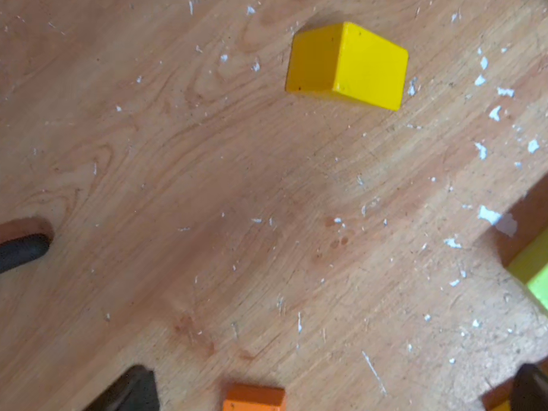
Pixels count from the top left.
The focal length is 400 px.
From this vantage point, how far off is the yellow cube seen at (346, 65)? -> roughly 17.5 cm
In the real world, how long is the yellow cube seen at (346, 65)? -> roughly 5.8 cm
